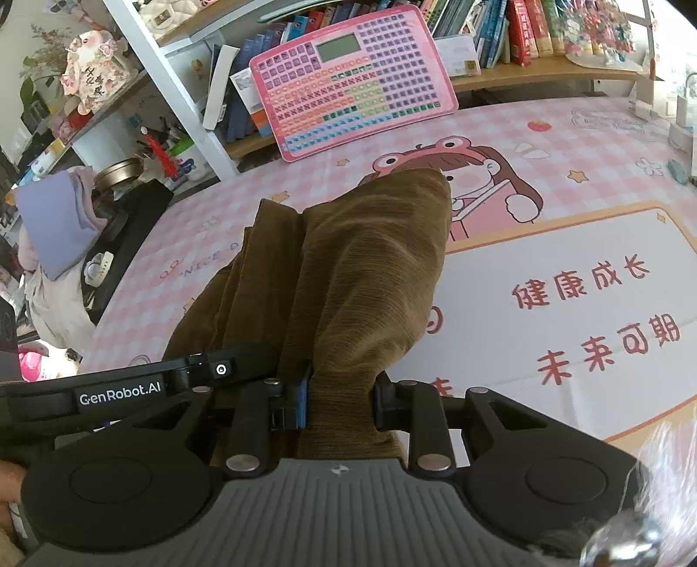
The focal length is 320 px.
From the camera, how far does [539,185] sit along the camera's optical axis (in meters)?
0.295

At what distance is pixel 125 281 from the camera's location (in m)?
0.534

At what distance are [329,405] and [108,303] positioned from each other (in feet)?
1.973

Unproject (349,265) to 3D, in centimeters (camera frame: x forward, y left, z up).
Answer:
(14.0, -0.5, 1.1)

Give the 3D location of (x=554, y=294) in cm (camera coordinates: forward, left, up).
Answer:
(21.7, -17.3, -0.3)

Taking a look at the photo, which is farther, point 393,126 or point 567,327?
point 393,126

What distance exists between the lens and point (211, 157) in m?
0.593

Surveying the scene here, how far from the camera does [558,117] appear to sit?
1.202 ft

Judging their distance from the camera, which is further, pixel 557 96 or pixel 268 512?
pixel 557 96

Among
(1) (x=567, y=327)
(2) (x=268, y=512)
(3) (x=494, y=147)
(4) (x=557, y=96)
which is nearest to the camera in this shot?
(2) (x=268, y=512)

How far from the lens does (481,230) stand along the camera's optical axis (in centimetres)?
28.8

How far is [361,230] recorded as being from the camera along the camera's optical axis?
0.154 m

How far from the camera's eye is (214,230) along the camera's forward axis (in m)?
0.495

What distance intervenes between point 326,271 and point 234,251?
0.311 metres

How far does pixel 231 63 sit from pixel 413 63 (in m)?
0.318

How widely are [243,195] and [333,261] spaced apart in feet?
1.455

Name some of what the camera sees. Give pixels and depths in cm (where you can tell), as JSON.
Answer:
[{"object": "lilac cloth", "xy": [57, 218]}, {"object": "white printed panel", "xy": [566, 305], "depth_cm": 20.7}]

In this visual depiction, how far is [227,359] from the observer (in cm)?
12.5
